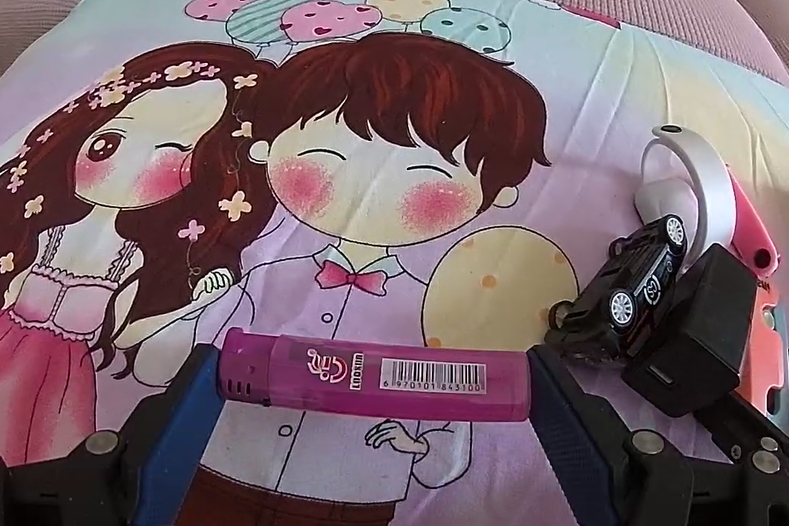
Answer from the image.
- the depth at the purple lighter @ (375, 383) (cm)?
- 10.3 centimetres
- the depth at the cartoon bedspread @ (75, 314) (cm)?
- 15.3 centimetres
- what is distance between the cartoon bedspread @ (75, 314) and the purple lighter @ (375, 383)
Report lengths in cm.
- 12.9 centimetres
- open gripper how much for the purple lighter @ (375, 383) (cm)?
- 1.8 centimetres
